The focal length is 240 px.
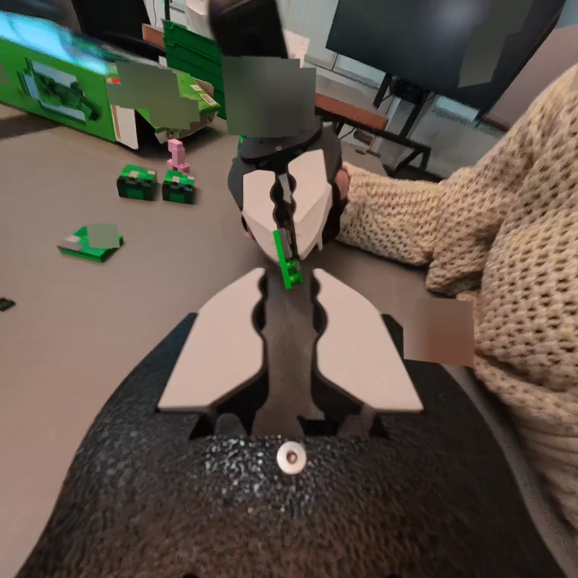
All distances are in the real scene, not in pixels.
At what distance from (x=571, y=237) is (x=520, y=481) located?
0.546 feet

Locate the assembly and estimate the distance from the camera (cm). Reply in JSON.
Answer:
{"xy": [290, 275], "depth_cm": 14.4}

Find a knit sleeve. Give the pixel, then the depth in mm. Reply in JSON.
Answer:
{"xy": [406, 212], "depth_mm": 290}

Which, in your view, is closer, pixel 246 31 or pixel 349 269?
pixel 246 31

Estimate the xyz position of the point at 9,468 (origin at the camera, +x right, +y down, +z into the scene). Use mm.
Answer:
(-126, 81, 109)

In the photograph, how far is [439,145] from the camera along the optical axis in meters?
3.37

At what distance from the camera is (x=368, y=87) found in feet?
10.69

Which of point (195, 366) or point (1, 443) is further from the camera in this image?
point (1, 443)

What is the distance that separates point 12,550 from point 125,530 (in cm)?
11.5

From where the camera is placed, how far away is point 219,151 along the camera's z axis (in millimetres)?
437

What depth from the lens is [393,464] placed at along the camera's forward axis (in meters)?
0.05

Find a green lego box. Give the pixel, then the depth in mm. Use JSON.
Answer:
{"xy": [56, 87], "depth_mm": 312}

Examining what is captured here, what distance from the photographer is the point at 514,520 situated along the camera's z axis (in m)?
0.04

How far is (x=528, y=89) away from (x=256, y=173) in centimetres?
113.0

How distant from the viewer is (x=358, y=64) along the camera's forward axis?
312.7 cm

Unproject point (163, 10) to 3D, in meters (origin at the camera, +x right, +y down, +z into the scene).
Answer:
(-1.520, -3.367, 2.934)

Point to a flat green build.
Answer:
(90, 247)

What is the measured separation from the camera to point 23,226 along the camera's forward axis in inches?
8.02

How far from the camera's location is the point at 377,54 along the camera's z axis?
2.09m

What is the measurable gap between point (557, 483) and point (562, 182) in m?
0.20

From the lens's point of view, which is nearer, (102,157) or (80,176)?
(80,176)
